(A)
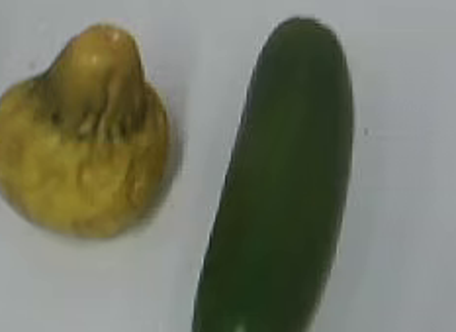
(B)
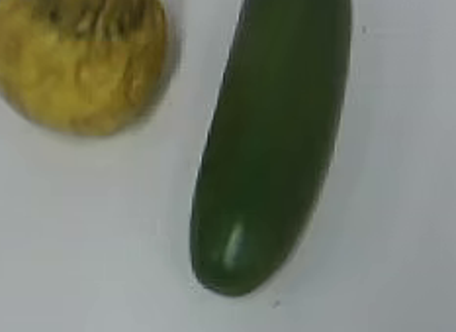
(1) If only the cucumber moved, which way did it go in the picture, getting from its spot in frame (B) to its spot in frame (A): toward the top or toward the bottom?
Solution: toward the bottom
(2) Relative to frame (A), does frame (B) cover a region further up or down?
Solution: down
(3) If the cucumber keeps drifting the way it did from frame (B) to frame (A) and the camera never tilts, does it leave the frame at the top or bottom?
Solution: bottom
